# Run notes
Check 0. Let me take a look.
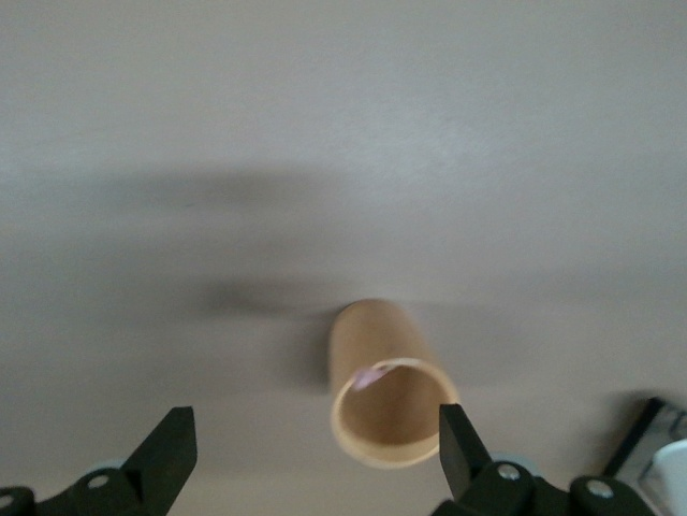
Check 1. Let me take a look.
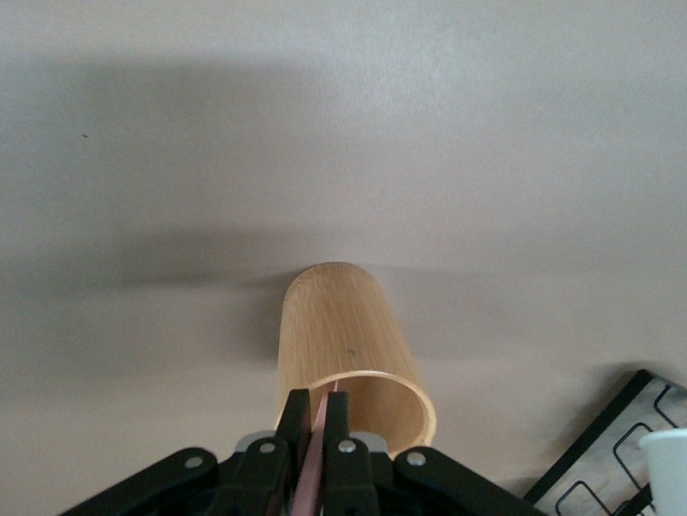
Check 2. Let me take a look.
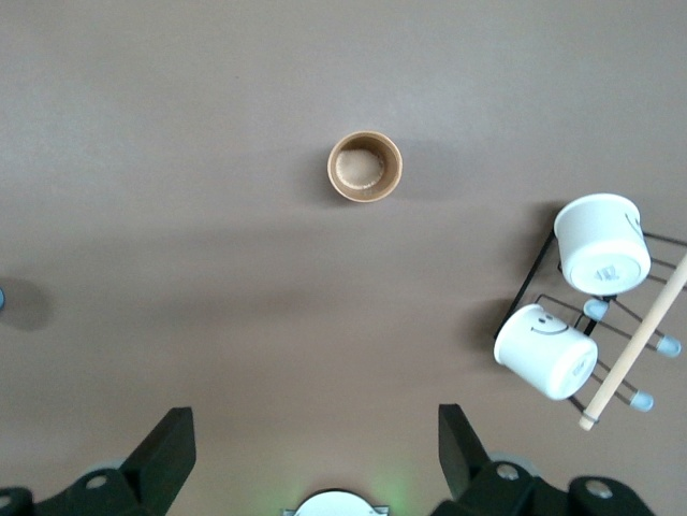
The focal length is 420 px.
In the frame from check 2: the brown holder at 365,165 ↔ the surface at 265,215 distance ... 16 centimeters
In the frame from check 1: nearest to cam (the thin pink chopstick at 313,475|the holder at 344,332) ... The thin pink chopstick
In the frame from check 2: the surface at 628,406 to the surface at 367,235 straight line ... 51 centimeters
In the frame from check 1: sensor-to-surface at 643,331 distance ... 36 centimeters
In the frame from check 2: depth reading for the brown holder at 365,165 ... 57 centimeters
